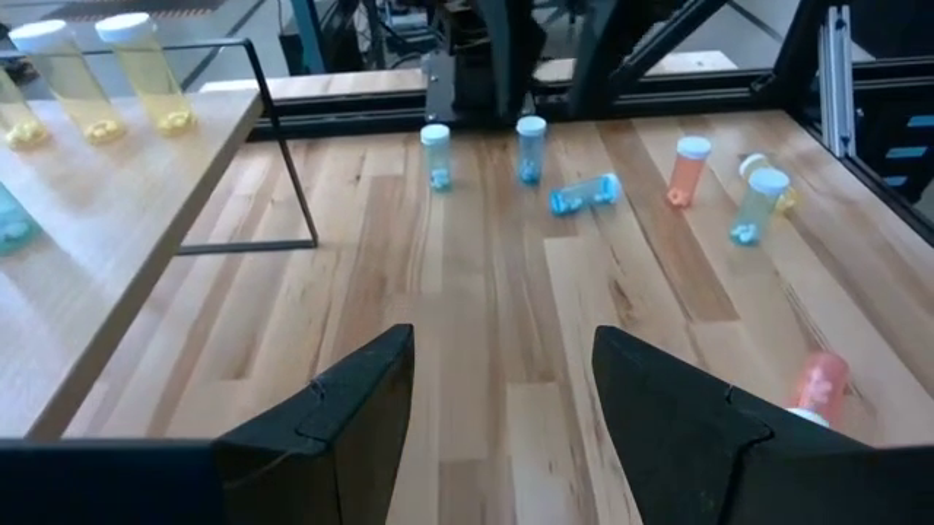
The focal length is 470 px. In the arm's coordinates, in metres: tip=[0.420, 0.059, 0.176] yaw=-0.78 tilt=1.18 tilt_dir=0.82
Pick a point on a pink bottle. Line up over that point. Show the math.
Pink bottle: pixel (822, 384)
Where the gripper would land: below the image
Gap right in the image ~ 0.191 m
Gap up in the image ~ 0.094 m
Image right, in the arm's axes = (cos(yaw), sin(yaw)) = (cos(-0.78), sin(-0.78)) = (0.711, -0.703)
Image up, in the arm's axes = (-sin(yaw), cos(yaw)) = (0.703, 0.711)
Move = gap right * image right + gap up * image up = 0.191 * (0.711, -0.703) + 0.094 * (0.703, 0.711) = (0.202, -0.067) m
New position = tip + move = (0.420, 0.059) + (0.202, -0.067) = (0.622, -0.008) m
Length of the move = sqrt(0.202**2 + (-0.067)**2) = 0.213 m
Lined up already (within 0.02 m)? 0.213 >= 0.02, so no
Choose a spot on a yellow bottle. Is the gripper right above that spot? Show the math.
Yellow bottle: pixel (44, 38)
Where the gripper would land: below the image
Gap right in the image ~ -0.231 m
Gap up in the image ~ 0.191 m
Image right, in the arm's axes = (cos(yaw), sin(yaw)) = (cos(-0.78), sin(-0.78)) = (0.711, -0.703)
Image up, in the arm's axes = (-sin(yaw), cos(yaw)) = (0.703, 0.711)
Move = gap right * image right + gap up * image up = -0.231 * (0.711, -0.703) + 0.191 * (0.703, 0.711) = (-0.030, 0.298) m
New position = tip + move = (0.420, 0.059) + (-0.030, 0.298) = (0.390, 0.357) m
Length of the move = sqrt((-0.030)**2 + 0.298**2) = 0.300 m
Lined up (within 0.02 m)? 0.300 >= 0.02, so no
